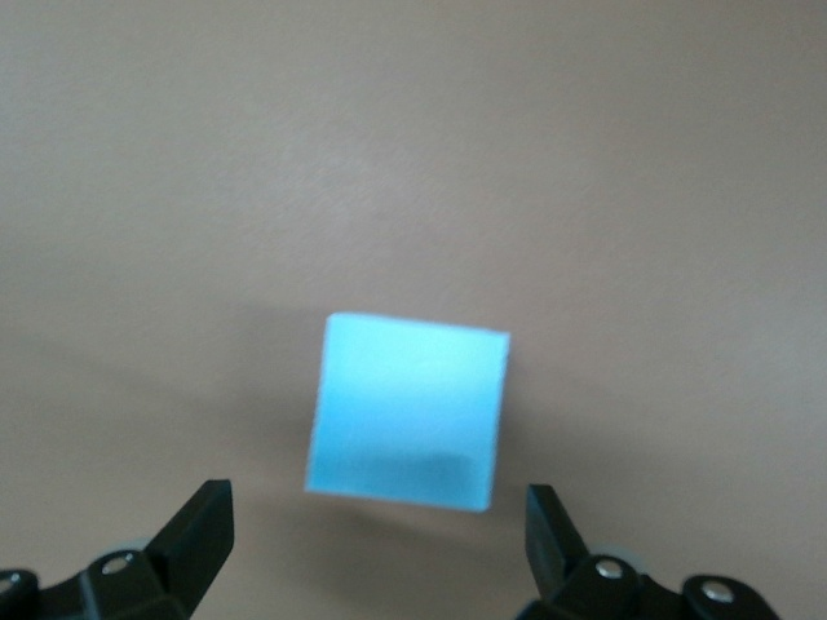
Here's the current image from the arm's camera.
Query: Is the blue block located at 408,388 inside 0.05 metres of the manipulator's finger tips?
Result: yes
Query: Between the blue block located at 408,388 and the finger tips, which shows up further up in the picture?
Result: the blue block located at 408,388
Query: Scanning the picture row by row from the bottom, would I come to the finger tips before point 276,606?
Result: no
